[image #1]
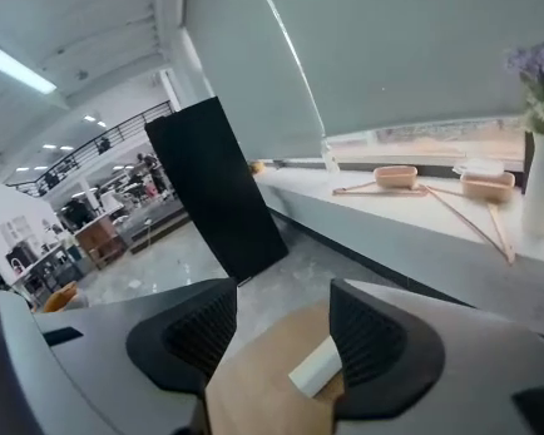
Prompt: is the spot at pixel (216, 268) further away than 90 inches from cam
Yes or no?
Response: No.

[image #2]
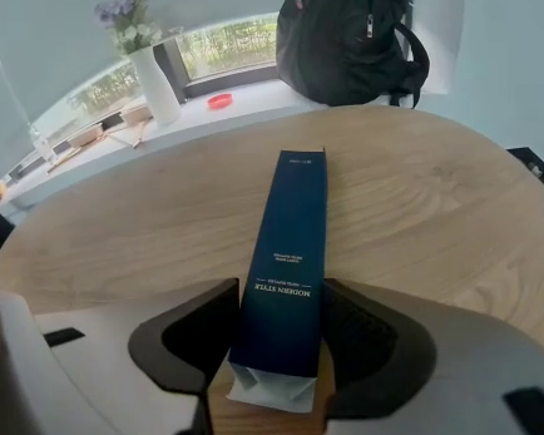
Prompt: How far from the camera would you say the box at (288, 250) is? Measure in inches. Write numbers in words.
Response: Four inches.

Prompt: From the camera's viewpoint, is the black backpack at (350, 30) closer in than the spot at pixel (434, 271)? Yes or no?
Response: No.

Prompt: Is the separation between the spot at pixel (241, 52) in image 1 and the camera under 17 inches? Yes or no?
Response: No.

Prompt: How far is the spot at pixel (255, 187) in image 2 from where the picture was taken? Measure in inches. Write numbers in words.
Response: Seven inches.

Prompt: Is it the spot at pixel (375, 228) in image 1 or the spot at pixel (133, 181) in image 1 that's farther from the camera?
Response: The spot at pixel (133, 181) in image 1.

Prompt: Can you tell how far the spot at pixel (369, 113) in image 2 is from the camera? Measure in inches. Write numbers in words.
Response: Nine inches.

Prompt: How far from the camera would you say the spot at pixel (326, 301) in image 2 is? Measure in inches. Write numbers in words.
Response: Four inches.

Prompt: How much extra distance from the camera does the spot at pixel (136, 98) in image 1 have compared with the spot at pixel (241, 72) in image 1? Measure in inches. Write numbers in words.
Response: One hundred inches.

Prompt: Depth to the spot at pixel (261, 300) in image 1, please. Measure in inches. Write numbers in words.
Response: Forty inches.

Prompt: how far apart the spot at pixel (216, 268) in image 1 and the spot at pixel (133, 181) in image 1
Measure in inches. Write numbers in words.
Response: One hundred seventy-seven inches.

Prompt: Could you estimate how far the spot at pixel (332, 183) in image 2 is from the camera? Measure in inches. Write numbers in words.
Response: Six inches.

